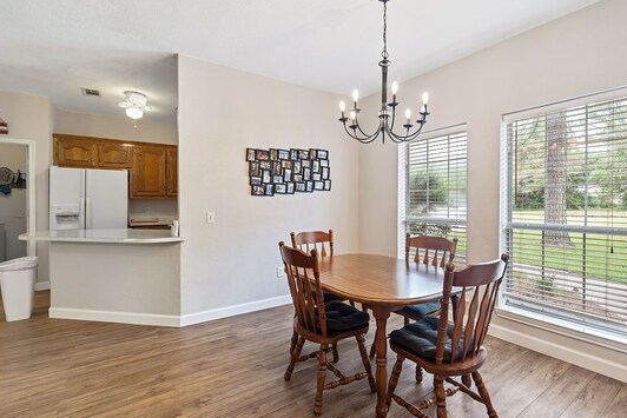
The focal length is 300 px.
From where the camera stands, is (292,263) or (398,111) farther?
(398,111)

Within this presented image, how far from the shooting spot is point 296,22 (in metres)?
2.53

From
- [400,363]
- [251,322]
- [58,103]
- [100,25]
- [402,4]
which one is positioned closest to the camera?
[400,363]

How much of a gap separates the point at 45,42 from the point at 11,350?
2.78 m

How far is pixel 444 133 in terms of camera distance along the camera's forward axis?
3.28m

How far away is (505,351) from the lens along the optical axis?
8.26 ft

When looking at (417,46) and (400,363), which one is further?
(417,46)

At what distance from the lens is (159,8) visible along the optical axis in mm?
2409

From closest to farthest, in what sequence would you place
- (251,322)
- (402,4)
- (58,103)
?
(402,4)
(251,322)
(58,103)

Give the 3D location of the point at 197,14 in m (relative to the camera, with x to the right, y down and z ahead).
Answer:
(-0.92, -1.55, 2.47)

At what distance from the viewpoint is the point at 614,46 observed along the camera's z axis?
205 cm

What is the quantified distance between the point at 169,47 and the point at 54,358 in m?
2.91

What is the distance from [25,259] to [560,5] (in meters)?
5.79

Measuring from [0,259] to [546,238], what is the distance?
27.0ft

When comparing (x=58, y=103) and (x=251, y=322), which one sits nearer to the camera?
(x=251, y=322)

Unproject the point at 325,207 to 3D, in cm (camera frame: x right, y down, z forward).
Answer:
(19, -2, 418)

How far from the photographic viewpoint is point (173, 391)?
7.01ft

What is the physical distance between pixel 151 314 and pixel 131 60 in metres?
2.70

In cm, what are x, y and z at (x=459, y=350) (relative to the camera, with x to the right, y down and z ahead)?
(78, 76, 159)

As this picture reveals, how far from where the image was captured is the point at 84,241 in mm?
3223

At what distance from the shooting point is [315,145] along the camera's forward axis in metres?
4.05

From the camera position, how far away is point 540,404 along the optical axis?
6.06 feet

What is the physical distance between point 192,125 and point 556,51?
3.40 m
